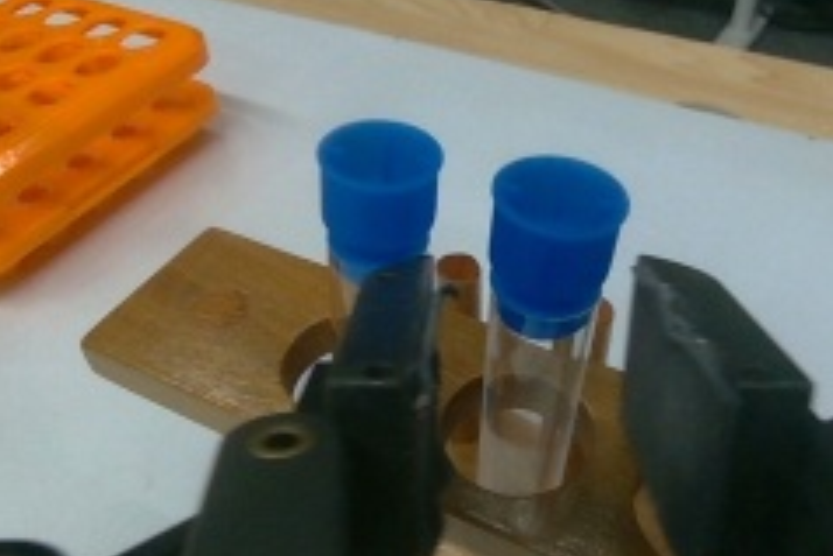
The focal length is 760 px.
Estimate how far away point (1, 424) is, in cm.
22.3
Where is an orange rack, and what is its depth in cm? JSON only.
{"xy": [47, 75], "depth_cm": 27.5}
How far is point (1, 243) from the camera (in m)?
0.250
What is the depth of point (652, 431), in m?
0.084
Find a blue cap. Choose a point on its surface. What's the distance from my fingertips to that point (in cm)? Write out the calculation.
Where the fingertips would meet: pixel (517, 326), depth ≈ 11.2 cm
Blue cap: pixel (558, 201), depth ≈ 8.8 cm
Forward = object depth − fingertip depth = 8.8 − 11.2 = -2.4 cm
Right of the fingertips ≈ 0.3 cm
Down from the fingertips ≈ -1.6 cm
Straight-line distance = √(forward² + right² + down²) = √((-2.4)² + 0.3² + (-1.6)²) = 2.9 cm
